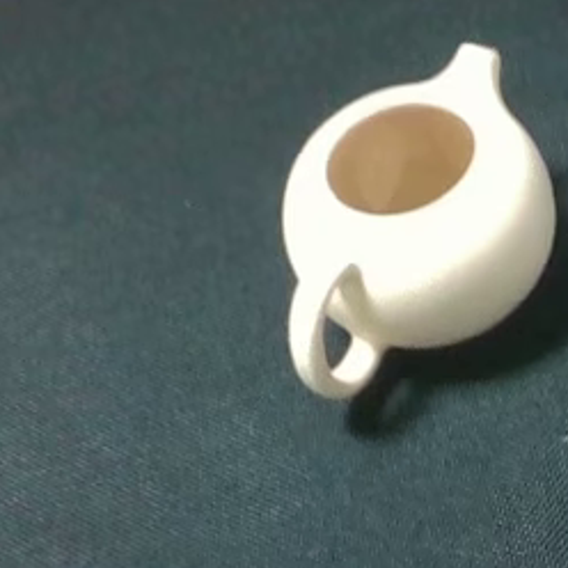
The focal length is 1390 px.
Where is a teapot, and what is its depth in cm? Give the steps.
Position in the image: (417, 223)
Opposite edges: (344, 106), (462, 342)
Apparent span = √((462 − 344)² + (342 − 106)²) = 264 px
Actual span ≈ 8.6 cm
Depth = focal length × actual span ÷ apparent span = 1390 × 8.6 ÷ 264 = 45.3 cm
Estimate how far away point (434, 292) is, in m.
0.424
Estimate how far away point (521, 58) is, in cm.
53.3
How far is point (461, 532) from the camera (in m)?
0.426
